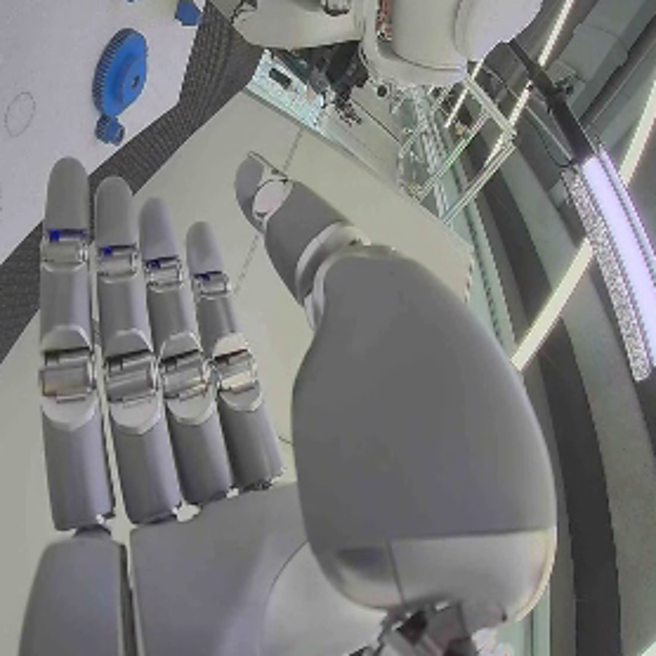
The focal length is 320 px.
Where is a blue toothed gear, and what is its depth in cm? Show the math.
Location: (121, 74)
Edge pixels: (112, 116), (130, 28)
Size in pixels = sqrt((130 - 112)^2 + (116 - 28)^2) = 90 px
Real size ≈ 6.2 cm
Depth = focal length * real size / size in pixels = 320 * 6.2 / 90 = 22.0 cm
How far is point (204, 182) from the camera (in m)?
1.311
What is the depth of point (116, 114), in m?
0.241
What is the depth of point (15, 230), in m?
0.190
